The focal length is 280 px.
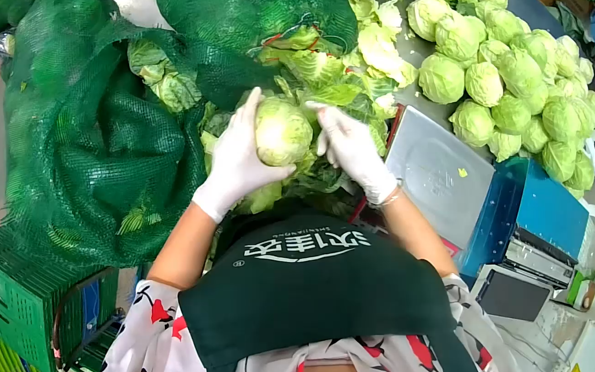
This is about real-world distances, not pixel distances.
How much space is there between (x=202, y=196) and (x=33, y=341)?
3.079 feet

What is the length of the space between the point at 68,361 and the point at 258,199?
965 mm

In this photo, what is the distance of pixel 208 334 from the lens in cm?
20.5

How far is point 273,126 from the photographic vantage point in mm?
382

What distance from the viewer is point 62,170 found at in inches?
11.68

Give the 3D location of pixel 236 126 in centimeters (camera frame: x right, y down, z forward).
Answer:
(-8.2, -8.3, 38.1)

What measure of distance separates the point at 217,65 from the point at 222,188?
0.745ft

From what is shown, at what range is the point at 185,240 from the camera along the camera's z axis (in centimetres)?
35.2

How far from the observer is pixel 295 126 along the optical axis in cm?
38.5

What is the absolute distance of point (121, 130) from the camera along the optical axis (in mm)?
448

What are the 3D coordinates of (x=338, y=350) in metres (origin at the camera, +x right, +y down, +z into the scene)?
(0.035, 0.122, 0.187)

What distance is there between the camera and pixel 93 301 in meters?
0.88

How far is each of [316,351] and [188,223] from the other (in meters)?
0.25

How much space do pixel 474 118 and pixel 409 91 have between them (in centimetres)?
18.5

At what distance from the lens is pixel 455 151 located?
56.8 cm

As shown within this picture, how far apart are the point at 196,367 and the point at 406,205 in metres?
0.33

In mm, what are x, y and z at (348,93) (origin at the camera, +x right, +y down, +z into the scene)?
(86, -150, 440)

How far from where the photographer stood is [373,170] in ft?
1.24
